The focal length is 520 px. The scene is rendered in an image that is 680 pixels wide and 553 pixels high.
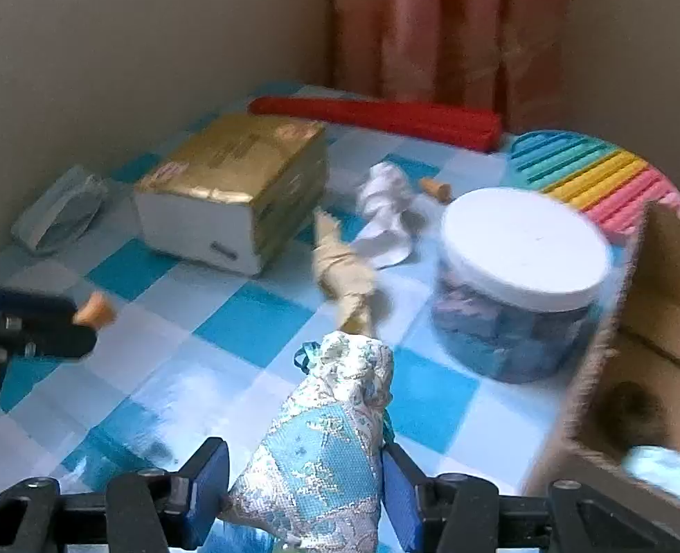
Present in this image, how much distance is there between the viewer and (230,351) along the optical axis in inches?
11.39

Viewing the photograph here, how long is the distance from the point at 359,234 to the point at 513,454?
188 mm

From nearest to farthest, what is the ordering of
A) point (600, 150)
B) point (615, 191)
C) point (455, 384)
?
point (455, 384) → point (615, 191) → point (600, 150)

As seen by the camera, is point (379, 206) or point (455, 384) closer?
point (455, 384)

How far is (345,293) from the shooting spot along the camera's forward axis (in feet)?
1.01

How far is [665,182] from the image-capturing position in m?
0.46

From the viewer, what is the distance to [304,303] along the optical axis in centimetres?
32.1

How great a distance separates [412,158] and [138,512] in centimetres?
43.9

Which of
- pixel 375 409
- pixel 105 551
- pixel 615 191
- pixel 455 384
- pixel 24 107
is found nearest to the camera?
pixel 375 409

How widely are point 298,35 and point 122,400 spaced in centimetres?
56.9

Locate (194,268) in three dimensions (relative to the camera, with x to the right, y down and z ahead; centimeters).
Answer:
(-10.0, -0.6, 34.6)

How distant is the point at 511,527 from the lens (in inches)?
3.55

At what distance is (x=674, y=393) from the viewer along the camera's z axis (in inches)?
10.40

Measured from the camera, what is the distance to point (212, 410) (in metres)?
0.26

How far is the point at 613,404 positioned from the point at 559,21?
97.4 cm

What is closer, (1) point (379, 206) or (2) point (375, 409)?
(2) point (375, 409)

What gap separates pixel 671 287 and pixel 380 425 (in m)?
0.29

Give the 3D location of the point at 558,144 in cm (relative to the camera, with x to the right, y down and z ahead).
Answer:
(23.2, -14.4, 50.3)

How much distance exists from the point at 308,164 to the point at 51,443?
258 millimetres

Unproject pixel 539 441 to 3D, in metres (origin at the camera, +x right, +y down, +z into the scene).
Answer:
(0.106, 0.083, 0.246)

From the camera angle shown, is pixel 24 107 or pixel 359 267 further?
pixel 24 107

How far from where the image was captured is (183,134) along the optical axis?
1.703 feet

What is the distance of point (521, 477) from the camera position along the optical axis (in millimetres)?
230
